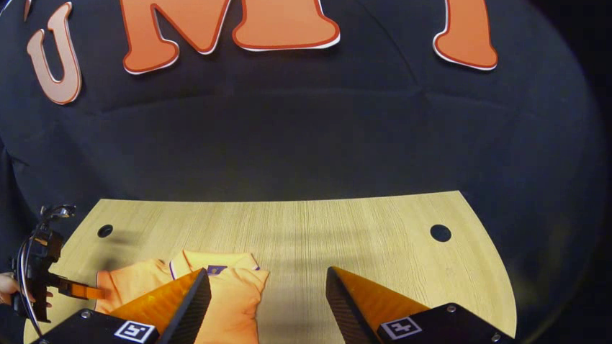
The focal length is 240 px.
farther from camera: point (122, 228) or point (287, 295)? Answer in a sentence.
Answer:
I'd go with point (122, 228).
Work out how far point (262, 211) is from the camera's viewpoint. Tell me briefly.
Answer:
Maybe 53.0 cm.
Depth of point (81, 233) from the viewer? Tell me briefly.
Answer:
Around 40.4 cm.
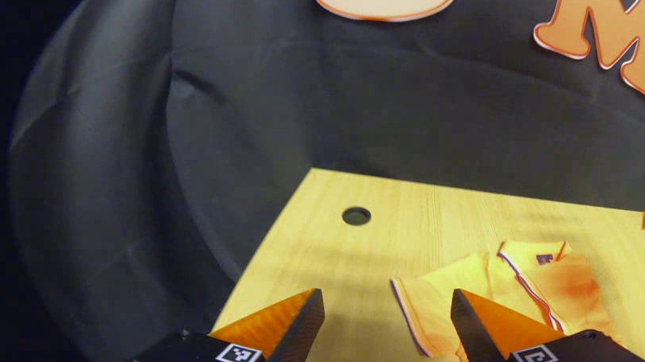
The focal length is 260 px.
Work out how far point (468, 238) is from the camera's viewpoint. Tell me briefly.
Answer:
Maybe 39.6 cm.
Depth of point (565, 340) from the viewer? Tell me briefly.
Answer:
Around 4.2 cm.
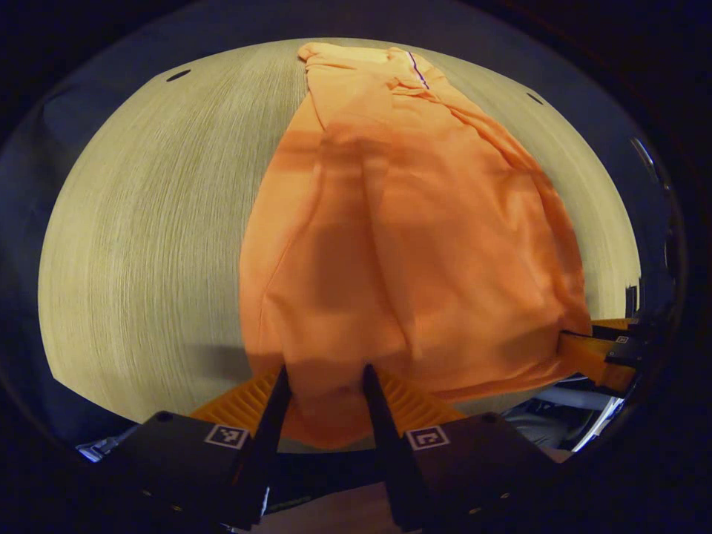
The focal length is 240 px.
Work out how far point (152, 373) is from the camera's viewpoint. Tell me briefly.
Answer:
Maybe 11.8 cm.
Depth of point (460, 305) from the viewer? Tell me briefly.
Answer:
Around 15.6 cm.
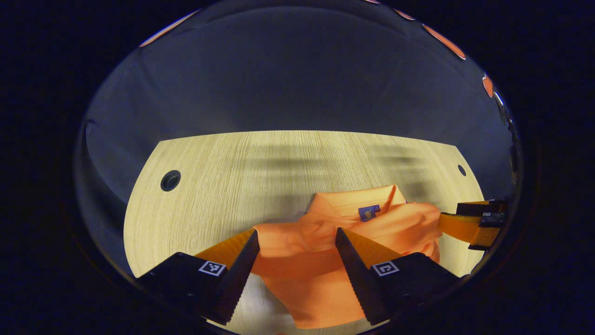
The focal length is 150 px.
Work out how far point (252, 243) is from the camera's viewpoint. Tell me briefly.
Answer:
Maybe 11.9 cm.
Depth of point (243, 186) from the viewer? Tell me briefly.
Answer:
Around 22.8 cm.
